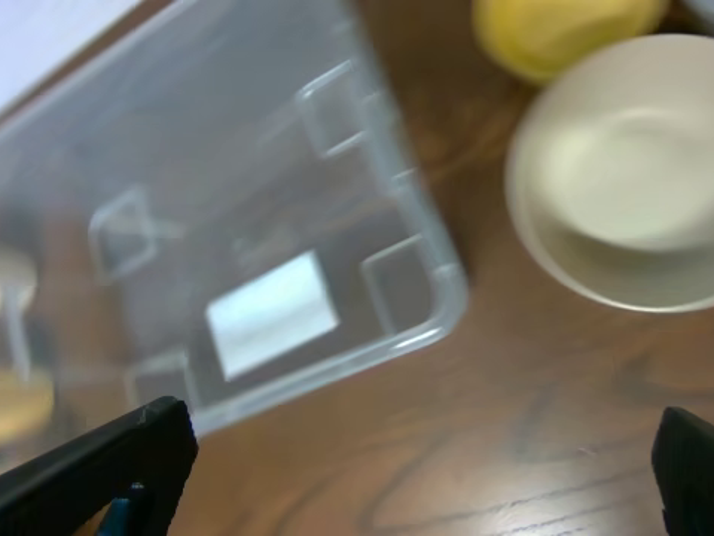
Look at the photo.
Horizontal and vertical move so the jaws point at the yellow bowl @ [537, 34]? Slide 9.2 cm to the right and 8.0 cm up.
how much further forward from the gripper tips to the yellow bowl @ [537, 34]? It's 34.5 cm.
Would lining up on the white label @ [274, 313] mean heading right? Nope.
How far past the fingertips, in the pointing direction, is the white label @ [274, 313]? Estimated 30.1 cm.
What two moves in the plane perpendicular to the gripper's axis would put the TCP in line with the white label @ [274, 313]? To line the gripper up with the white label @ [274, 313] in its own frame, it should move 12.9 cm to the left and 14.6 cm down.
